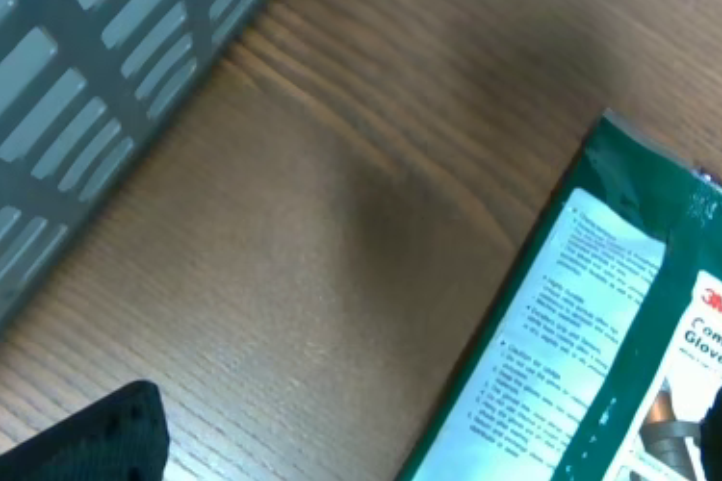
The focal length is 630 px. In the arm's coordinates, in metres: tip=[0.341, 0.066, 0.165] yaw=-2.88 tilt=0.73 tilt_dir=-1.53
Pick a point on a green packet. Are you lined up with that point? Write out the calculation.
Green packet: at (665, 295)
Going straight down, the gripper lands at: (346, 377)
Gap right in the picture: about 0.139 m
Gap up in the picture: about 0.036 m
Picture right, in the arm's axes = (cos(yaw), sin(yaw)) = (cos(-2.88), sin(-2.88)) = (-0.966, -0.259)
Picture up, in the arm's axes = (-sin(yaw), cos(yaw)) = (0.259, -0.966)
Move = gap right * picture right + gap up * picture up = 0.139 * (-0.966, -0.259) + 0.036 * (0.259, -0.966) = (-0.125, -0.071) m
Target = tip + move = (0.341, 0.066) + (-0.125, -0.071) = (0.216, -0.005) m
Distance to move = sqrt((-0.125)^2 + (-0.071)^2) = 0.144 m
Lined up (within 0.02 m)? 0.144 >= 0.02, so no
